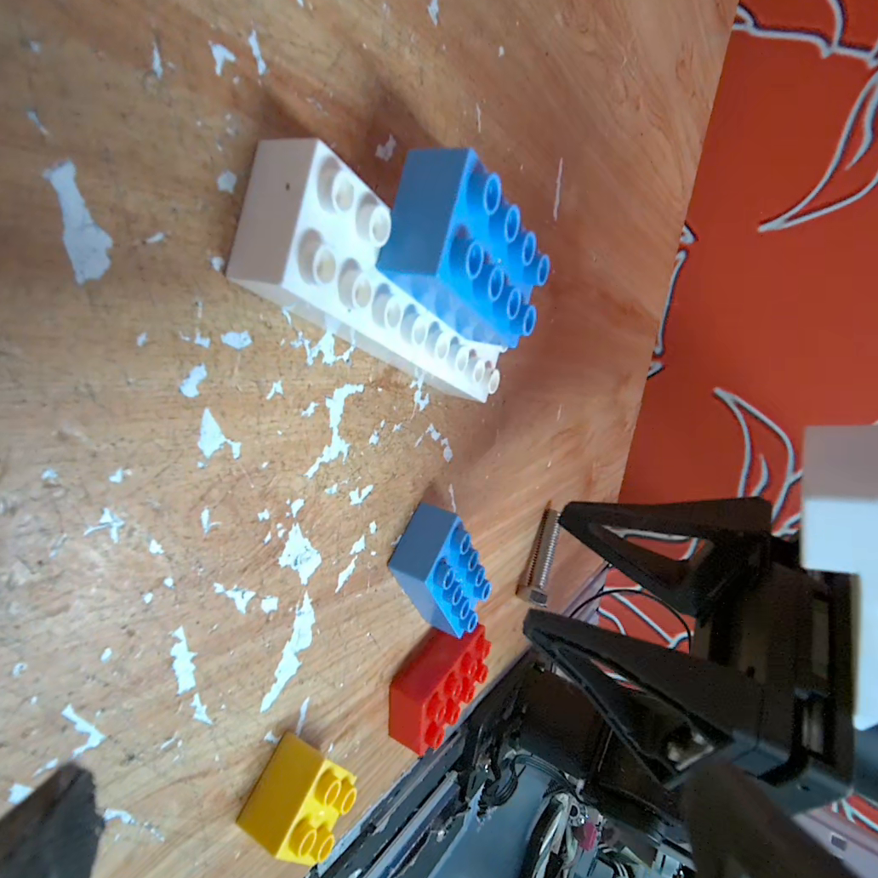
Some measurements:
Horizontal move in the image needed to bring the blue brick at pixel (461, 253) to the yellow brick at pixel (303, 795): left.
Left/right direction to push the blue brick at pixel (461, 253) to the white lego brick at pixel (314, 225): left.
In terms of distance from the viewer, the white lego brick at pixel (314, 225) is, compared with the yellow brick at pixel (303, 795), closer.
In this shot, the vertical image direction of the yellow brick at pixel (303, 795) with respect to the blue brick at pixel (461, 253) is down.
